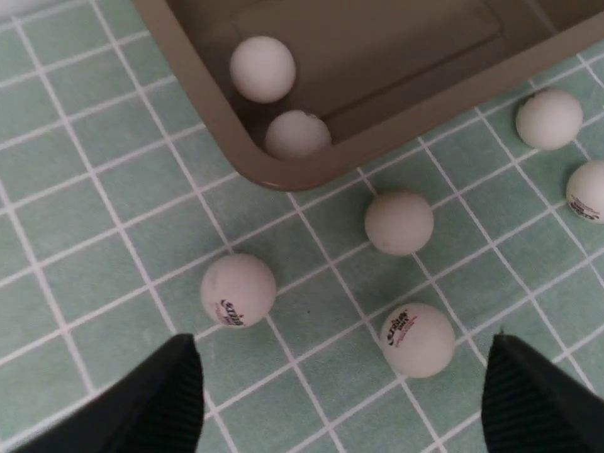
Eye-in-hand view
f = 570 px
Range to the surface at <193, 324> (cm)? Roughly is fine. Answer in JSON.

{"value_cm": 32}

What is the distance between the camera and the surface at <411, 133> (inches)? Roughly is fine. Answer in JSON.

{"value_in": 11}

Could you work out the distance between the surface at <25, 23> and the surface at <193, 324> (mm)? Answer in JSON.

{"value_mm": 228}

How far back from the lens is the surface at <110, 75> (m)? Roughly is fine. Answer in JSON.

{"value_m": 0.37}

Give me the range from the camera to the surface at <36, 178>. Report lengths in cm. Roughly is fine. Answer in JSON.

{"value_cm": 34}

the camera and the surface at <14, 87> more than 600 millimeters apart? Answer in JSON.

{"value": false}

